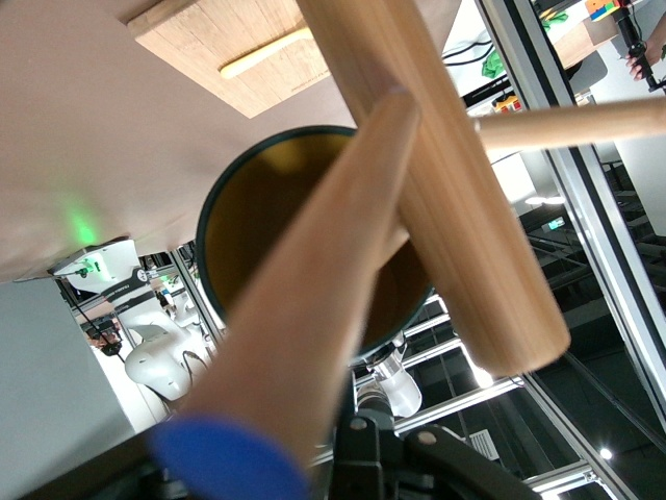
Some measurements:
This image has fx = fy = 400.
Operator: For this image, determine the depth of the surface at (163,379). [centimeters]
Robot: Estimated at 107.9 cm.
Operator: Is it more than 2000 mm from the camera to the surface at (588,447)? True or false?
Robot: False
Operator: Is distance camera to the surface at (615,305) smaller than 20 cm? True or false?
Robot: False
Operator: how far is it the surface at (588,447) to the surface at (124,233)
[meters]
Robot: About 1.448 m apart.
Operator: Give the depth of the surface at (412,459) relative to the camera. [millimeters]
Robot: I'd say 107 mm.
